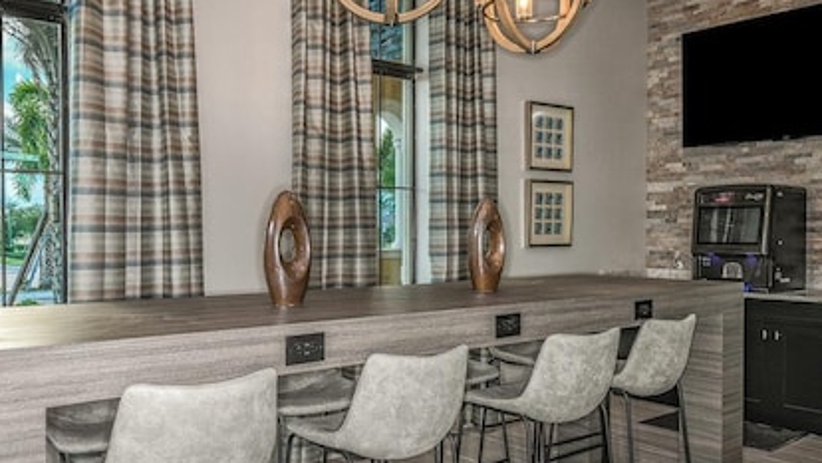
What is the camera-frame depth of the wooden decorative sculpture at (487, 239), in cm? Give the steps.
Edges: (487, 197), (487, 293)
Actual size parallel to the image plane ~ 37.7 cm
Size in the image = 293 - 197 = 96 px
Focal length ~ 780 px
Depth = focal length * actual size / size in the image = 780 * 37.7 / 96 = 306.3 cm
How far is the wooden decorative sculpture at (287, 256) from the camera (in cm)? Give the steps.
Edges: (287, 190), (287, 307)
Actual size parallel to the image plane ~ 38.6 cm
Size in the image = 307 - 190 = 117 px
Depth = focal length * actual size / size in the image = 780 * 38.6 / 117 = 257.3 cm
